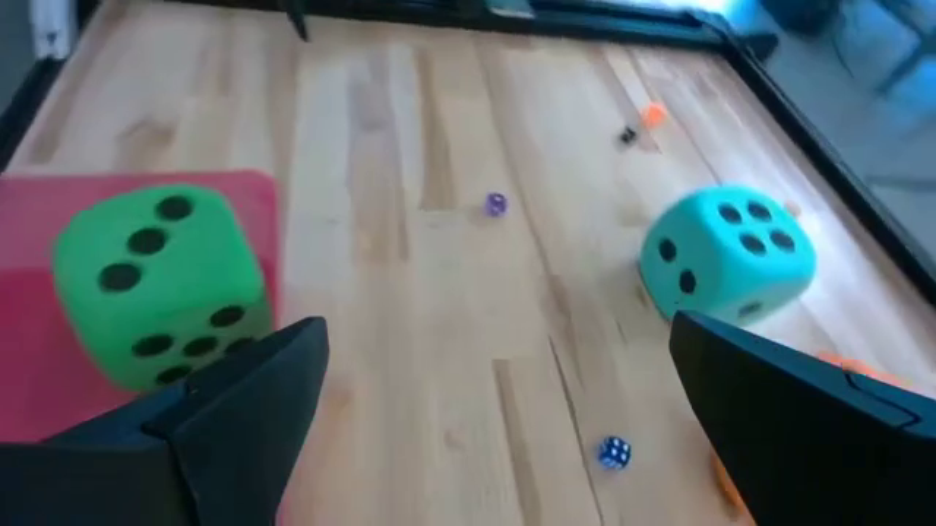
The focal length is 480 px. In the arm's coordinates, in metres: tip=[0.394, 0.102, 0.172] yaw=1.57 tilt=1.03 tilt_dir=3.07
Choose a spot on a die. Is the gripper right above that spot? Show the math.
Die: at (161, 291)
Spot straight below the gripper: (445, 509)
Error right in the picture: about -0.134 m
Error up in the picture: about 0.065 m
Picture right, in the arm's axes = (cos(yaw), sin(yaw)) = (cos(1.57), sin(1.57)) = (0.001, 1.000)
Picture up, in the arm's axes = (-sin(yaw), cos(yaw)) = (-1.000, 0.001)
Move = error right * picture right + error up * picture up = -0.134 * (0.001, 1.000) + 0.065 * (-1.000, 0.001) = (-0.065, -0.134) m
New position = tip + move = (0.394, 0.102) + (-0.065, -0.134) = (0.329, -0.032) m
Length of the move = sqrt((-0.065)^2 + (-0.134)^2) = 0.149 m
Lined up (within 0.02 m)? 0.149 >= 0.02, so no
